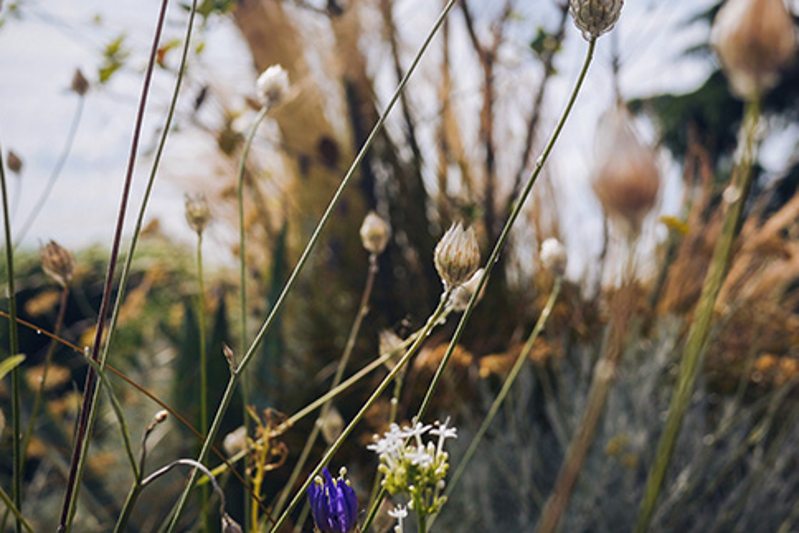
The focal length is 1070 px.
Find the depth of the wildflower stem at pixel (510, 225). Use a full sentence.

The depth of the wildflower stem at pixel (510, 225) is 26.5 centimetres.

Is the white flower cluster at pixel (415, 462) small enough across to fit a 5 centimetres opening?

yes

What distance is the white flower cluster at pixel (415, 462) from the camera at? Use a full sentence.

The white flower cluster at pixel (415, 462) appears at a camera distance of 30.1 centimetres.

